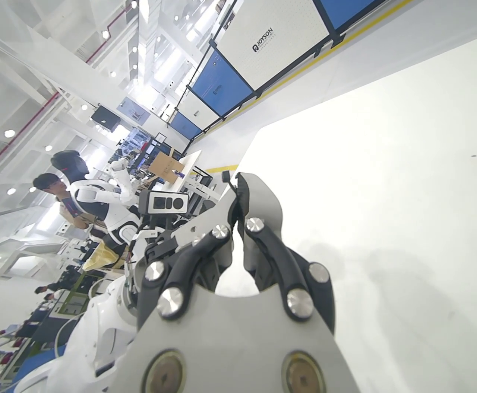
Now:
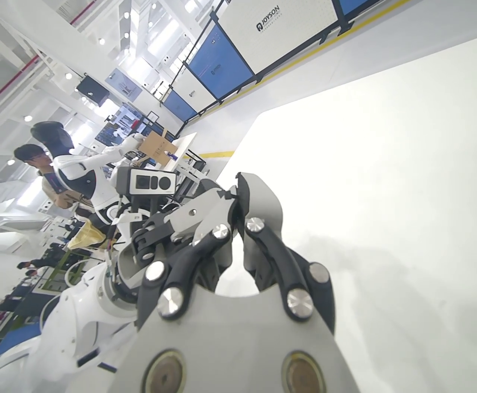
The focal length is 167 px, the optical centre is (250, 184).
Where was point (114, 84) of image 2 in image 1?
[125, 111]
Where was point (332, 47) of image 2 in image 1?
[326, 59]
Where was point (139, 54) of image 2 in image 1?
[147, 82]
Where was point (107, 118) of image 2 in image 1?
[119, 142]
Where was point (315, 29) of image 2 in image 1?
[308, 45]
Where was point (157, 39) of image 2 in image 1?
[162, 67]
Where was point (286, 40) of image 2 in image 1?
[281, 57]
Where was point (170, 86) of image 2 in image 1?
[175, 108]
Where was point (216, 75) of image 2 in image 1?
[218, 95]
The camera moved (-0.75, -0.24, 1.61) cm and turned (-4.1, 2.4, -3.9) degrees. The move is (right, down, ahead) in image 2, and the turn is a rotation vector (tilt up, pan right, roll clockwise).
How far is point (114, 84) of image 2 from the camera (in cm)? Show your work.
In image 1: (125, 111)
Lens distortion: small
With the camera's turn undone = (125, 111) rotated by (4.1, -2.4, 3.9) degrees = (115, 84)
Disparity in x = 115 - 114 = 1 px, too small to triangulate
Depth by eye: about 378.1 cm
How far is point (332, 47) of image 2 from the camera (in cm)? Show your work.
In image 1: (326, 59)
Lens distortion: small
With the camera's turn undone = (326, 59) rotated by (4.1, -2.4, 3.9) degrees = (331, 48)
Disparity in x = 331 - 332 = -1 px, too small to triangulate
Depth by eye: about 205.4 cm
